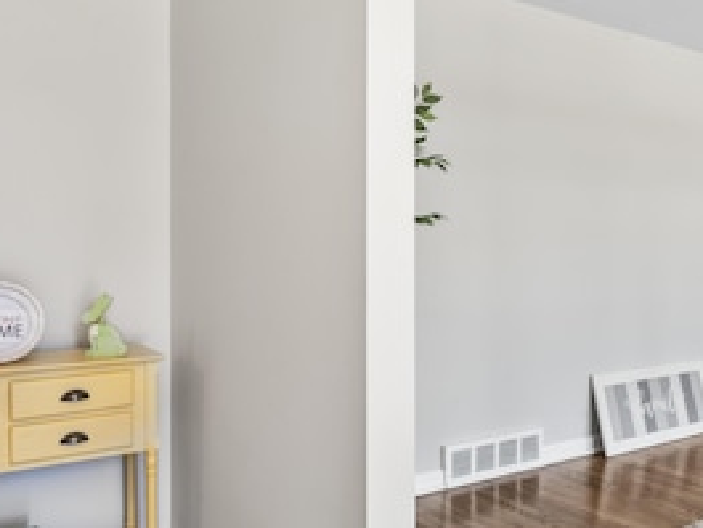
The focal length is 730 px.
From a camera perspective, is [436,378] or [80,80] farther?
[436,378]

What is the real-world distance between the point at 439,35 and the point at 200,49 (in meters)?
1.39

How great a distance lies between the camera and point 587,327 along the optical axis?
13.2 ft

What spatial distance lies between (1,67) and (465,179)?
2021 millimetres

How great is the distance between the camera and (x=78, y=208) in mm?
2702

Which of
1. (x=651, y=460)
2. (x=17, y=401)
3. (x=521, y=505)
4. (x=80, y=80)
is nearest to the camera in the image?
(x=17, y=401)

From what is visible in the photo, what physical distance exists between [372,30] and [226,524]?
1607 mm

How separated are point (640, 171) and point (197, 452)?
3.04 meters

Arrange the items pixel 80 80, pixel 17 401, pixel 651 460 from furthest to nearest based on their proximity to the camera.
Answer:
pixel 651 460 > pixel 80 80 > pixel 17 401

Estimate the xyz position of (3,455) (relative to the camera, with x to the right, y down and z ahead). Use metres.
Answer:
(-1.00, 0.56, 2.26)

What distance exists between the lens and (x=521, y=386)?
12.3 feet

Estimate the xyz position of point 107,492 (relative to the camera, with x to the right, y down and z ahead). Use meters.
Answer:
(-0.87, 0.82, 2.76)

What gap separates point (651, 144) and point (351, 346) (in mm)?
3329

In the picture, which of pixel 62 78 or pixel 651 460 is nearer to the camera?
pixel 62 78

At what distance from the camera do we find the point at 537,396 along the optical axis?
3827 millimetres

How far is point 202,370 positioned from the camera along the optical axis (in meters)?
2.57

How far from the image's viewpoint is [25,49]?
2606 mm

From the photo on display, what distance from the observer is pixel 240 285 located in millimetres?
2273

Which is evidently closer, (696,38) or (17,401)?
(17,401)

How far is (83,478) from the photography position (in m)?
2.71

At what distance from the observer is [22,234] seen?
262cm

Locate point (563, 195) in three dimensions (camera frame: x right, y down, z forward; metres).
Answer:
(1.18, -0.38, 3.92)

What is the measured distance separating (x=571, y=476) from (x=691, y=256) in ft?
5.82
